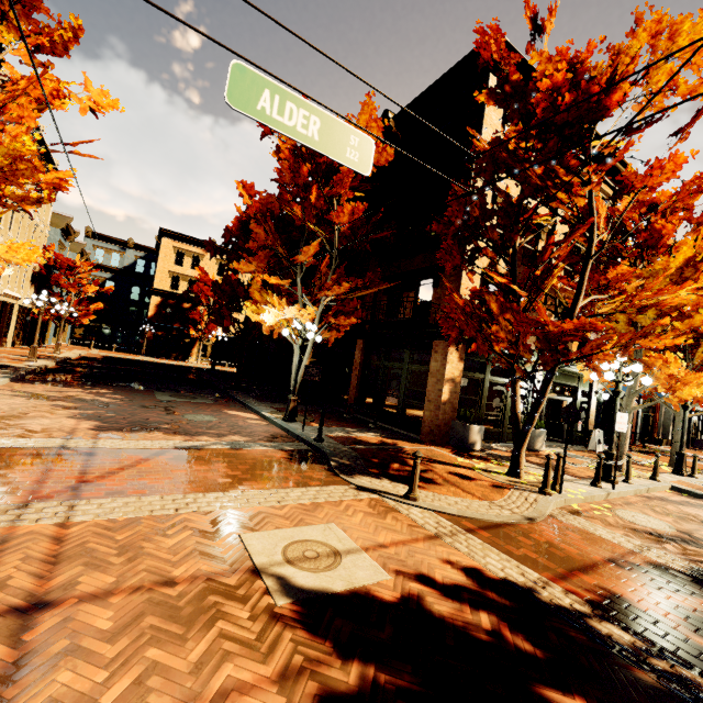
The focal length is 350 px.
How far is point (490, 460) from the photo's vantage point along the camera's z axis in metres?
10.6

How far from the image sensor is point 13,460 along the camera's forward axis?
5504 mm

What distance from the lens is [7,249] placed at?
26.5 ft

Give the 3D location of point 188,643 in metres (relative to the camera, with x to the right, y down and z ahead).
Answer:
(-1.23, 2.20, 2.65)

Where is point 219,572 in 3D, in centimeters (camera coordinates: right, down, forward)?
(-133, 222, 353)

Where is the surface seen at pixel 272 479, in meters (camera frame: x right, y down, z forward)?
(-1.44, 2.34, 6.43)

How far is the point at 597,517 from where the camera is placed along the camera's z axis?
23.2 ft

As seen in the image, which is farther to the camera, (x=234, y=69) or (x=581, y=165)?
(x=581, y=165)

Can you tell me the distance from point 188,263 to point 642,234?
4371cm

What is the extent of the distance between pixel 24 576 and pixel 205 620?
169cm

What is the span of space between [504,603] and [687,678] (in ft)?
4.80

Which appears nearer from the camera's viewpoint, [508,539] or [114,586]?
[114,586]

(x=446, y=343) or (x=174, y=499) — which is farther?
(x=446, y=343)

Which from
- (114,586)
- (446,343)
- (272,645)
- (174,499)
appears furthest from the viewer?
(446,343)

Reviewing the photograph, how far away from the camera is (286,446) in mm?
9000

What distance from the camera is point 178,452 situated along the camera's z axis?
7203 mm

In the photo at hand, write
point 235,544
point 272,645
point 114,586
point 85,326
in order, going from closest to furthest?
point 272,645 < point 114,586 < point 235,544 < point 85,326

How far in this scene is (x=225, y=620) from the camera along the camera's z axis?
2.93m

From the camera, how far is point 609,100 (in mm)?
6648

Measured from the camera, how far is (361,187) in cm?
1341

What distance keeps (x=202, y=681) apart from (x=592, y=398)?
1966 centimetres

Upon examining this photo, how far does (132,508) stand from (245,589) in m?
2.22

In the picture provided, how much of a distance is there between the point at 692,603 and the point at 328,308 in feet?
58.8
